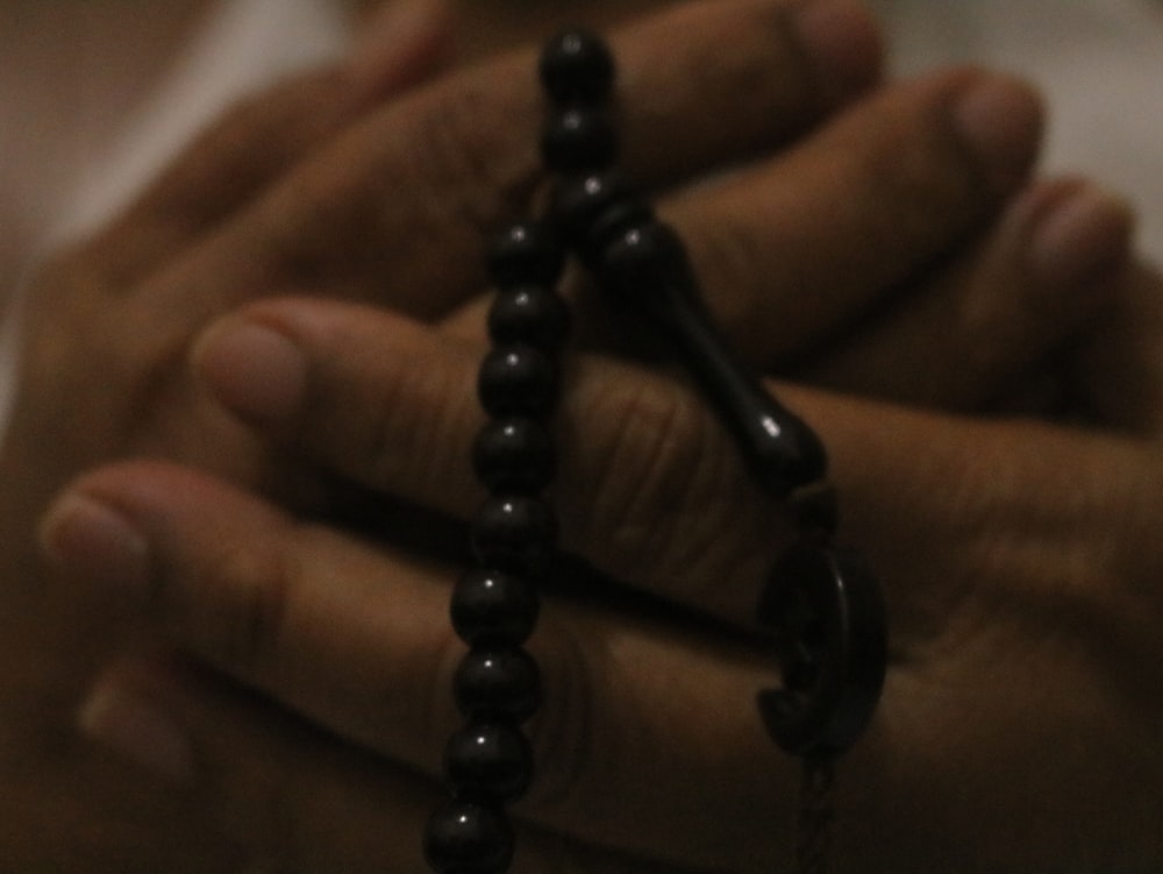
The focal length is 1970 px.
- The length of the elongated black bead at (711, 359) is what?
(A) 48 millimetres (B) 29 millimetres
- B
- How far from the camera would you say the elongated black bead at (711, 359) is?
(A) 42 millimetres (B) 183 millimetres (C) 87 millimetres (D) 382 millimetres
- B
